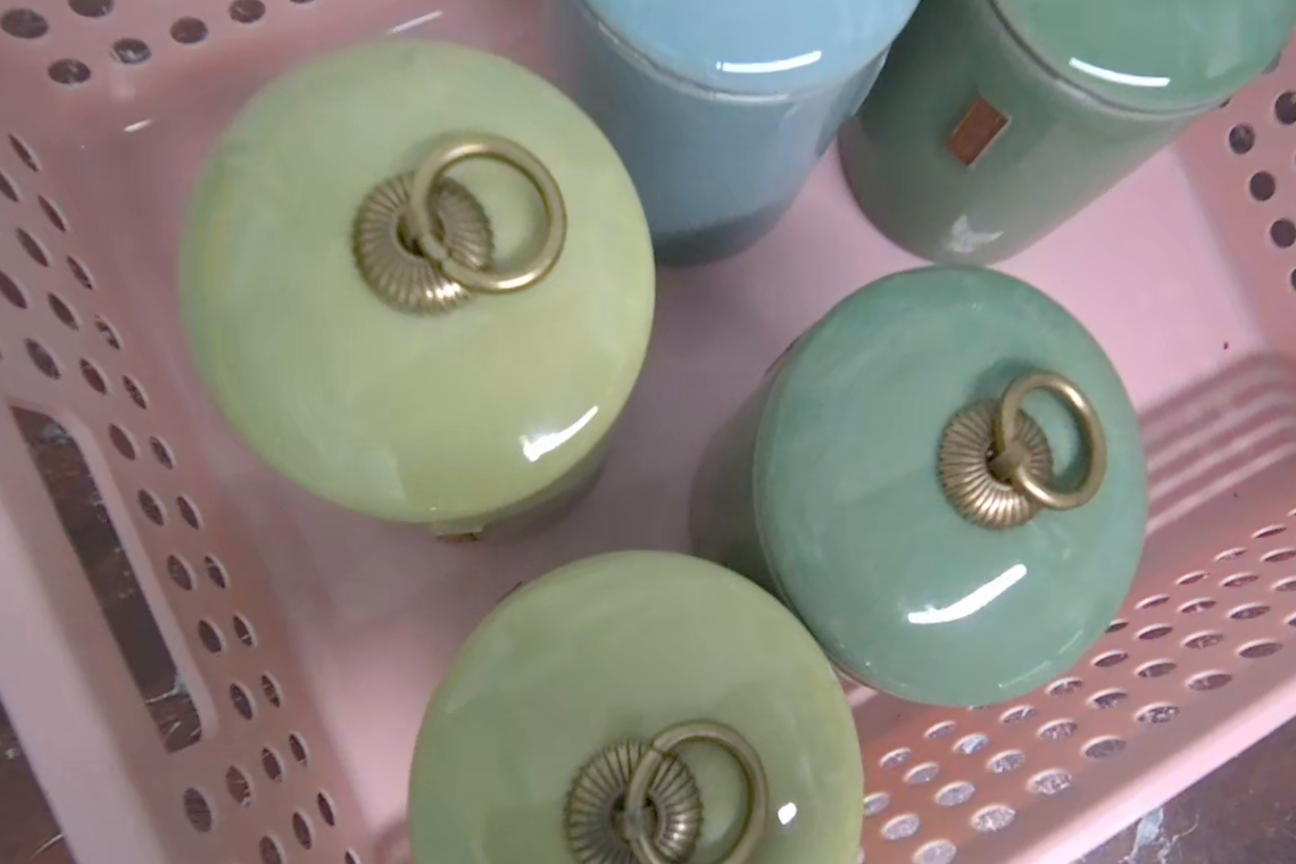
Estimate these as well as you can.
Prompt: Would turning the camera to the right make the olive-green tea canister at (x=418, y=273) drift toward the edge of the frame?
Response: yes

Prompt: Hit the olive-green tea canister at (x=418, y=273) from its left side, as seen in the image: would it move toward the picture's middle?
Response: yes

